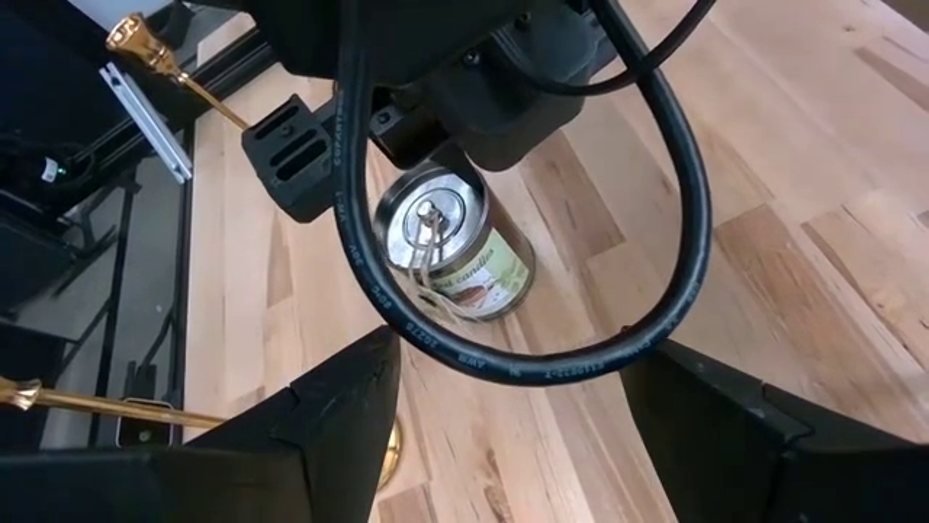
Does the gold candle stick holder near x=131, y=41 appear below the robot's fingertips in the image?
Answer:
no
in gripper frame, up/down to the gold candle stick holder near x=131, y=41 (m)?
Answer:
up by 0.084 meters
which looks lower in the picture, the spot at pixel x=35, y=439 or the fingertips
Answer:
the spot at pixel x=35, y=439
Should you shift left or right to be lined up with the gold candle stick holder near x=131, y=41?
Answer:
left
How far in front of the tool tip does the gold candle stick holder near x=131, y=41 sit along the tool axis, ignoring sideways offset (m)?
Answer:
0.243 meters
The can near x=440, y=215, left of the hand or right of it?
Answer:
left
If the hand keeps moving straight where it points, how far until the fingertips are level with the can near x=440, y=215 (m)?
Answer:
0.162 meters
